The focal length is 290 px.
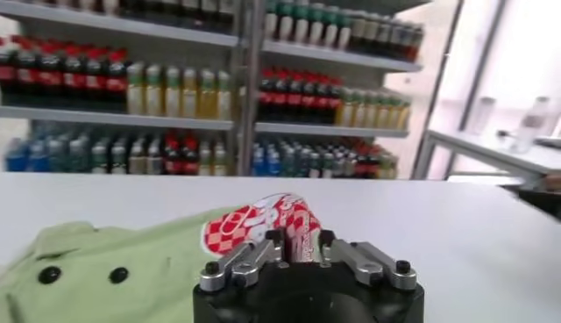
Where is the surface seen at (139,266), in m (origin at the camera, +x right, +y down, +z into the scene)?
(-0.141, 0.100, 0.287)

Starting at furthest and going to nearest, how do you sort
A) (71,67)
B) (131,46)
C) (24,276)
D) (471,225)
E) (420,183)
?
(131,46)
(71,67)
(420,183)
(471,225)
(24,276)

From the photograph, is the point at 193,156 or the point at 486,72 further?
the point at 486,72

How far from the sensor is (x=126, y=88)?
1.163 meters

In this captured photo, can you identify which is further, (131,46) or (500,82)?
(500,82)

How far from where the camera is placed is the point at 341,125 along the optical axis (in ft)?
4.884

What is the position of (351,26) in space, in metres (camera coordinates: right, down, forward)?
(0.340, -0.662, 1.370)

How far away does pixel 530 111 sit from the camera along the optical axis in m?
1.121

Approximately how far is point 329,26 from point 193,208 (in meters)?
1.209

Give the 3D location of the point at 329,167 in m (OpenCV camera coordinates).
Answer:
(0.255, 0.005, 1.521)

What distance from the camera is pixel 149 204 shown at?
1.334ft

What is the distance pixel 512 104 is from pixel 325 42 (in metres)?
2.183

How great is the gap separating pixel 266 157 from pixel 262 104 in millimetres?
267

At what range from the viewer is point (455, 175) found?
2626 mm

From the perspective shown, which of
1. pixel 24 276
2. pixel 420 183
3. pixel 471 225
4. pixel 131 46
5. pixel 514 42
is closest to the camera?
pixel 24 276

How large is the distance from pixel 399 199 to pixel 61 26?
1.539 m

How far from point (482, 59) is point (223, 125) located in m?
2.224

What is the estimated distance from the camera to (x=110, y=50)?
3.988ft

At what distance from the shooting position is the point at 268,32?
1270 mm

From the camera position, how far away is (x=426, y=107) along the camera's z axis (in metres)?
1.514

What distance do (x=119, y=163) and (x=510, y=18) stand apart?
2.901 metres

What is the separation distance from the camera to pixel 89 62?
110.1cm
